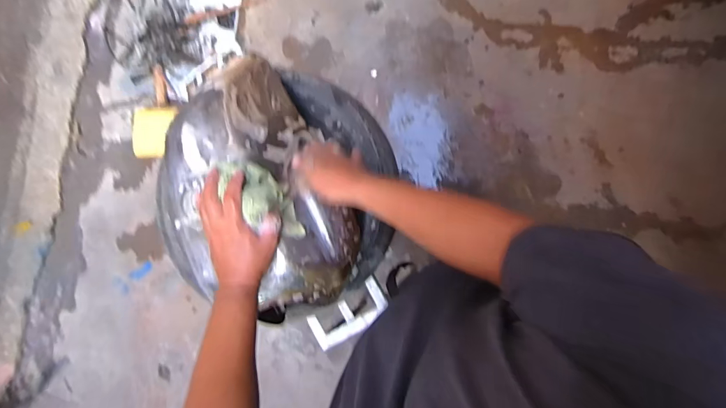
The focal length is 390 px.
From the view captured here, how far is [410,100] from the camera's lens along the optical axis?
158.3 cm

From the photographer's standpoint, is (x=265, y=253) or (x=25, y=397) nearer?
(x=265, y=253)

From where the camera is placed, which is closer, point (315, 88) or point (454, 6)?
point (315, 88)

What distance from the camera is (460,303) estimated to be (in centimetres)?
40.0

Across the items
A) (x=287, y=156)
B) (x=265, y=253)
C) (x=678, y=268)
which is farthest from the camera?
(x=678, y=268)

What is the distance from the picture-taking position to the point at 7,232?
183.6 cm

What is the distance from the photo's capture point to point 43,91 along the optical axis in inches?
71.07

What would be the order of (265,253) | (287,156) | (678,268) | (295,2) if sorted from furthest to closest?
1. (295,2)
2. (678,268)
3. (287,156)
4. (265,253)

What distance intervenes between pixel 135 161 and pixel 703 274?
2.297m

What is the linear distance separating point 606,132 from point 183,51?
69.31 inches

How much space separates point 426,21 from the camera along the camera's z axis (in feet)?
5.115

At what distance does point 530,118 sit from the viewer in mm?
1487

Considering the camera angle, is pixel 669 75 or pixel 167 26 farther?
pixel 167 26

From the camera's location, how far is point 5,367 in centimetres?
180.8

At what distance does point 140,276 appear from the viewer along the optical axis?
5.868 ft

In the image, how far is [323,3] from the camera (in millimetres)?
1644

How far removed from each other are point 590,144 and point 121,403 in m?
2.266

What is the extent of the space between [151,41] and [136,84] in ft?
0.665

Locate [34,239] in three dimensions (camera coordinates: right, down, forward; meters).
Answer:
(-1.538, 0.165, 1.830)

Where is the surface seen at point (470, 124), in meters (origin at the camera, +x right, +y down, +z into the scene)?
(0.421, -0.311, 1.536)

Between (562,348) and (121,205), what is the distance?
2029mm

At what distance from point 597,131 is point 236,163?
54.73 inches

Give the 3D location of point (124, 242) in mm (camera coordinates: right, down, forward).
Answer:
(-1098, 175, 1800)
